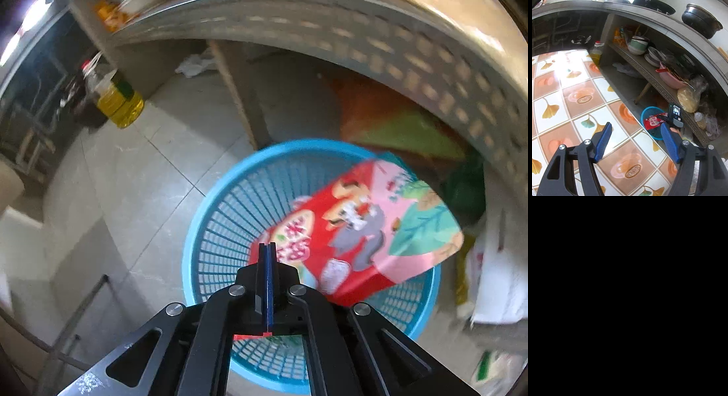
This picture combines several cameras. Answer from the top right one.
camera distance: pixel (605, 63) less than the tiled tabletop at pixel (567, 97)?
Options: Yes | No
No
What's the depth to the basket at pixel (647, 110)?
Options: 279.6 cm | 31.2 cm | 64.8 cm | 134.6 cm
64.8 cm
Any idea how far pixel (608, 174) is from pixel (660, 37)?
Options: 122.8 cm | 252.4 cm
122.8 cm
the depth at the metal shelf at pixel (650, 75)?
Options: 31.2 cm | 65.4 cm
65.4 cm
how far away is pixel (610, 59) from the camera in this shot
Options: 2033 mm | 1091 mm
1091 mm
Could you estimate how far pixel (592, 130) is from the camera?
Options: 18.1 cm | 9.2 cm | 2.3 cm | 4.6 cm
18.1 cm
